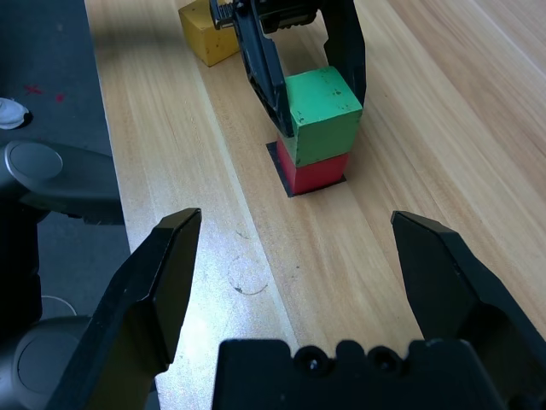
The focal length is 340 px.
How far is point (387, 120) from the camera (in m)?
0.292
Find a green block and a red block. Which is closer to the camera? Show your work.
Green block: at (325, 107), depth: about 19.7 cm
Red block: at (316, 175), depth: about 24.6 cm
Compare the depths: 19.7 < 24.6
Closer to the camera: green block
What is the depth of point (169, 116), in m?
0.296
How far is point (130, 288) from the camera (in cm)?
8.1
